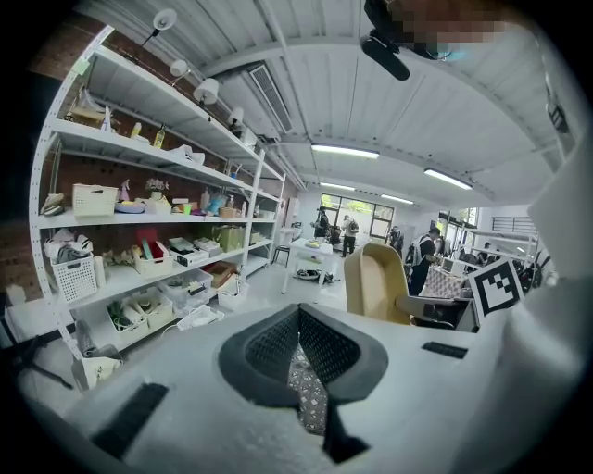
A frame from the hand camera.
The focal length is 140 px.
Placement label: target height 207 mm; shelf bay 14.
What's the distance from my viewpoint to the surface at (414,152)? 2.01 meters
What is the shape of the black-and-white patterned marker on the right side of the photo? Square
Distance from the container at (375,282) to the surface at (300,230)? 5.63 meters
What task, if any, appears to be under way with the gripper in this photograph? No specific task is evident, as the gripper is simply facing a room with stocked shelves and people in the background.
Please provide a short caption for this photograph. Gripper view of a workshop with storage shelves
How much deeper does the surface at (327,200) sit in the image than the container at (375,282)? 5.40 meters
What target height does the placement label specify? 207 mm
distance camera the surface at (305,197) 5.91 meters
